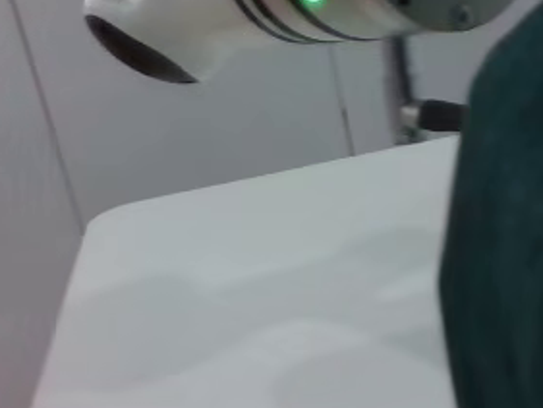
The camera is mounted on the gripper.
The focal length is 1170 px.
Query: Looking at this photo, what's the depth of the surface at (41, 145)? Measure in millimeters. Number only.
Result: 1446
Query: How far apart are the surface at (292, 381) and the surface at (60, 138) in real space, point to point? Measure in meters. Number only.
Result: 0.989
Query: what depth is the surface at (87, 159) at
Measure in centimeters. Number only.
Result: 143.9
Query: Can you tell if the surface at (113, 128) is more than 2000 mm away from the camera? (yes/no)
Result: No.
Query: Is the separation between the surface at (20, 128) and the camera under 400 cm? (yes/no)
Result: Yes.
